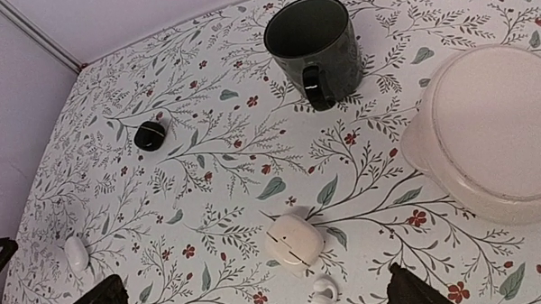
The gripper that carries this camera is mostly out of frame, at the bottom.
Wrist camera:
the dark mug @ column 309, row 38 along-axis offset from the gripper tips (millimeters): 285
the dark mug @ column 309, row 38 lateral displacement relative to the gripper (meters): 0.063 right
